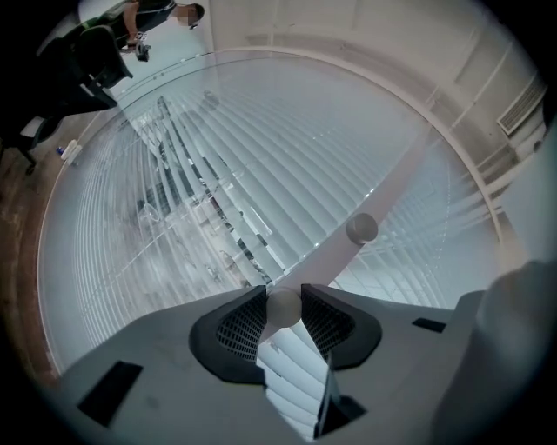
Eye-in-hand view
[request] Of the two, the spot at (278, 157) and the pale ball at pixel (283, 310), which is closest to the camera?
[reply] pale ball at pixel (283, 310)
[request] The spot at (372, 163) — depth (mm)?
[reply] 186
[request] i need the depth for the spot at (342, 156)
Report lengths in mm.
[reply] 187
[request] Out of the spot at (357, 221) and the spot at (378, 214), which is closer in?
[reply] spot at (357, 221)
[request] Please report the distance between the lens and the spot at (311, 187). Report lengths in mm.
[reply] 162
